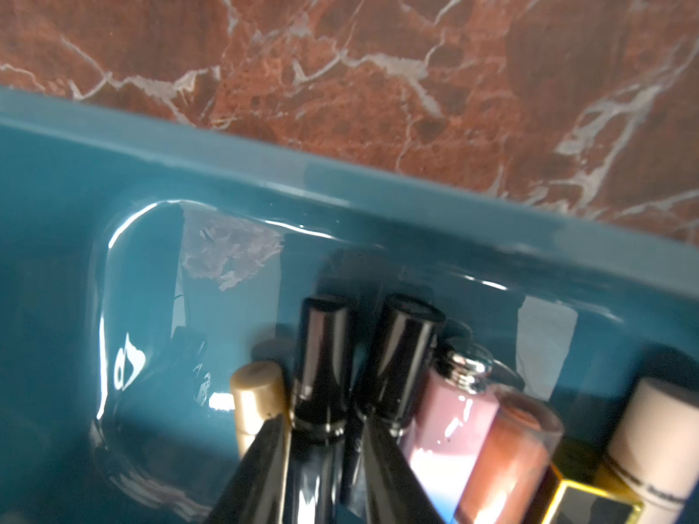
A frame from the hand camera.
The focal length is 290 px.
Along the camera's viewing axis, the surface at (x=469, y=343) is eleven centimetres out.
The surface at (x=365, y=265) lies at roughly eleven centimetres from the camera.
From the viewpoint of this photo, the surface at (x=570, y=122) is ten centimetres away.
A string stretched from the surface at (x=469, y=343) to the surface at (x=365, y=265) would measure four centimetres.
